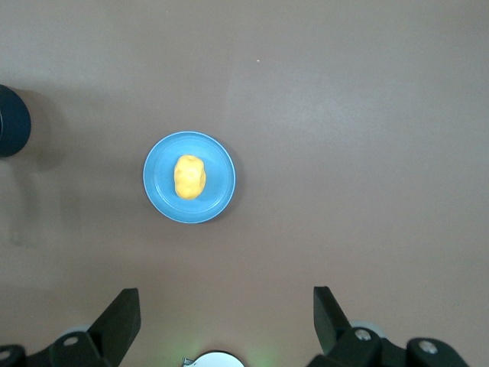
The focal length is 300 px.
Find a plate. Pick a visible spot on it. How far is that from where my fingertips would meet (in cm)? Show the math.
Where the fingertips would meet: at (226, 292), depth ~ 16.4 cm
Plate: at (201, 209), depth ~ 65.7 cm
Forward = object depth - fingertip depth = 65.7 - 16.4 = 49.3 cm
Right of the fingertips ~ -8.9 cm
Down from the fingertips ~ -0.4 cm
Total distance = sqrt(forward**2 + right**2 + down**2) = sqrt(49.3**2 + (-8.9)**2 + (-0.4)**2) = 50.1 cm
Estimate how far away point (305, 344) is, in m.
0.717
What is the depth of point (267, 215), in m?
0.666
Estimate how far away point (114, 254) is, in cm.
69.7
